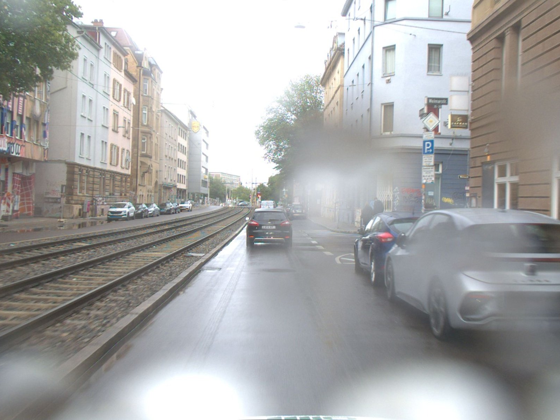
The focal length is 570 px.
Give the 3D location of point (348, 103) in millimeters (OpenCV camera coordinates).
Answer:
(5501, -8237, 45627)

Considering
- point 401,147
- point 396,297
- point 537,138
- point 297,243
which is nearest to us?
point 396,297

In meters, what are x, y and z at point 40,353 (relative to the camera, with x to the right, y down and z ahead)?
(-2.50, 1.43, 5.91)

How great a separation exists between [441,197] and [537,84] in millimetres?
20572

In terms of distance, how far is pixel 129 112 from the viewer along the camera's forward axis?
65.5 m

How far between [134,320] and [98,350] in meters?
1.35

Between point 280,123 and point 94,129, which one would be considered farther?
point 280,123

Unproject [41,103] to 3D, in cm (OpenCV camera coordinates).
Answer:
(-1824, -773, 4323)

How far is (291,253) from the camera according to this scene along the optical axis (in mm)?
19676

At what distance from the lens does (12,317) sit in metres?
7.84

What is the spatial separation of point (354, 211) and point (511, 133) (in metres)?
26.8

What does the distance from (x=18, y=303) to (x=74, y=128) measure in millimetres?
42009

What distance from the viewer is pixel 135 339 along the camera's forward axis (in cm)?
684

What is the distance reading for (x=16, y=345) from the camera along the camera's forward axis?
6009mm

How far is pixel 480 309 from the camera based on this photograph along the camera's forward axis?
6.24m

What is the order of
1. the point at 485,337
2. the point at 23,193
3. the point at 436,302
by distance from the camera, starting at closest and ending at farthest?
the point at 485,337
the point at 436,302
the point at 23,193

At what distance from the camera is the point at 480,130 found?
1688 cm

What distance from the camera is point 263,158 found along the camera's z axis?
74675mm

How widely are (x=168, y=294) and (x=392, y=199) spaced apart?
87.2 feet

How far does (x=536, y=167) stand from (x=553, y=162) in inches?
28.7

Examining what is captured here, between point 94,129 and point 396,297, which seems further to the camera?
point 94,129

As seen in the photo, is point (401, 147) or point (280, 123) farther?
point (280, 123)

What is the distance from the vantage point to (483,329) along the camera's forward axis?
6.19 meters
